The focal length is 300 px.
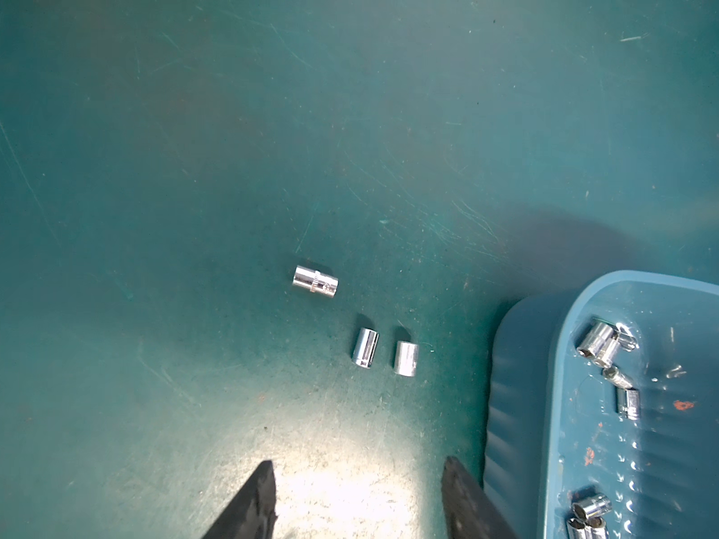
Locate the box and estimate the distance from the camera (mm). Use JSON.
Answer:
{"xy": [692, 467], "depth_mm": 197}

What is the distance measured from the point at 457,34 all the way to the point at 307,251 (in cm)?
17.6

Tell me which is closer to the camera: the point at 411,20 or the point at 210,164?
the point at 210,164

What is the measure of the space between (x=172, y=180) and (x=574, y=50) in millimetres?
299

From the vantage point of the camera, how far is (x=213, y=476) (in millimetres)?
158

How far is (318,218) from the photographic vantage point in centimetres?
18.0

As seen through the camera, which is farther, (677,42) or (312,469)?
(677,42)

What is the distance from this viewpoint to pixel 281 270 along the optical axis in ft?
0.568

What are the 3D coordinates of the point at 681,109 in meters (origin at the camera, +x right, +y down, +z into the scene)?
(0.281, -0.131, 0.266)

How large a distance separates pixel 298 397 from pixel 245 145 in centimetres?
13.8

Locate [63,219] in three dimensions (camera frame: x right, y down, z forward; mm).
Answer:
(-145, -23, 149)

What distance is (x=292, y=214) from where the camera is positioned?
17.7 cm

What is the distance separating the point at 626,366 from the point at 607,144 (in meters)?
0.163

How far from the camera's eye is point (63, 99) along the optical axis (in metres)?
0.152

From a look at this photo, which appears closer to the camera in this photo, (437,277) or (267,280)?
(267,280)

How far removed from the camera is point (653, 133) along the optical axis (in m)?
0.256

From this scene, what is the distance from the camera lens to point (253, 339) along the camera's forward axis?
16.7 cm

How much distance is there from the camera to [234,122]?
0.564 feet
